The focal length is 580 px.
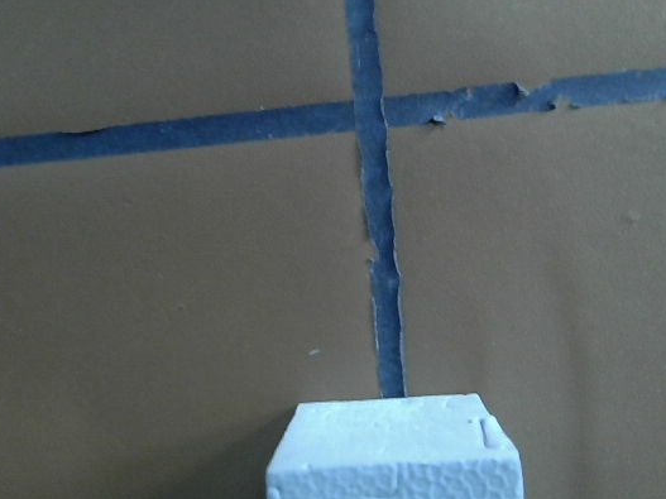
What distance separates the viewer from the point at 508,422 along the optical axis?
0.625 feet

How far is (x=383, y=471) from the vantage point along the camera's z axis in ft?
0.437

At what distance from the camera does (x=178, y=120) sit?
0.196m

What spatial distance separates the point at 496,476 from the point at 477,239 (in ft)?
0.267

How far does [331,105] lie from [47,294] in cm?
11.6

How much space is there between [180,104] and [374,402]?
0.117 meters

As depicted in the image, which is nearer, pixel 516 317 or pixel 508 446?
pixel 508 446

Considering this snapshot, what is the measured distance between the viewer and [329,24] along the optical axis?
191mm

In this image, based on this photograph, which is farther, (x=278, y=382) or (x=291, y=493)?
(x=278, y=382)

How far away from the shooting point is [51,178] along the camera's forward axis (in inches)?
7.85

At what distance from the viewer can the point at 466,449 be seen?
0.455 ft

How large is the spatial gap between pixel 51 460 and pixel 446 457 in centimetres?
14.4

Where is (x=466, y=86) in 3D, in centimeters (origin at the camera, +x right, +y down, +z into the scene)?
(4.3, -5.2, 18.9)

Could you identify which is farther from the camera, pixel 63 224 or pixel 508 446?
pixel 63 224

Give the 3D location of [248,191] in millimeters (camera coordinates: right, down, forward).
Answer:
(-28, -19, 195)

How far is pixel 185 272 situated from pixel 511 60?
0.127m

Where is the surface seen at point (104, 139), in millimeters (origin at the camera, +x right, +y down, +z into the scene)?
(-77, -37, 198)

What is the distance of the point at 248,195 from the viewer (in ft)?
0.639

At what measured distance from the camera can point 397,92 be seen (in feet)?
0.625

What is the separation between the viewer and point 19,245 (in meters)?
0.201

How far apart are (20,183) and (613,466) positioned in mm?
219
